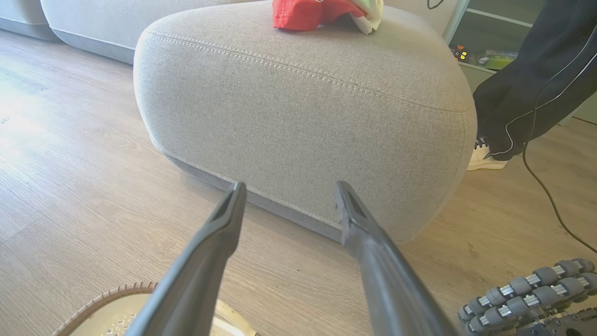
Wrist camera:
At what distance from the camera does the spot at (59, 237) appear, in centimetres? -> From where the picture was taken, the spot at (59, 237) is about 41.6 cm away.
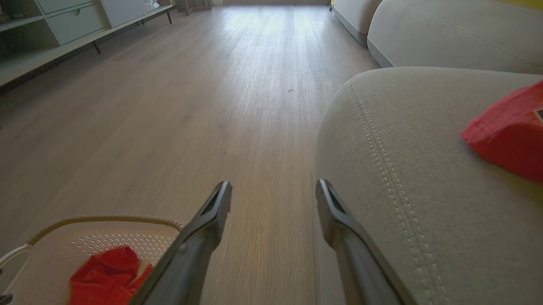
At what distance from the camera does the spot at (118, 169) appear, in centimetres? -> From where the picture was taken, the spot at (118, 169) is about 66.7 cm away.
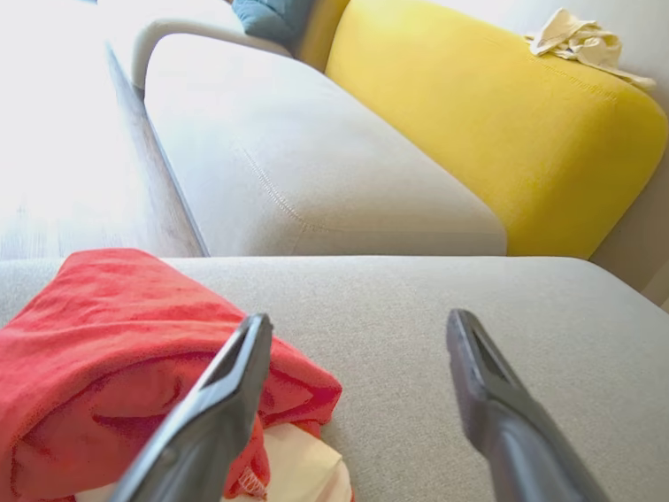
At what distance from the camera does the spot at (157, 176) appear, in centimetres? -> From where the picture was taken, the spot at (157, 176) is about 130.7 cm away.
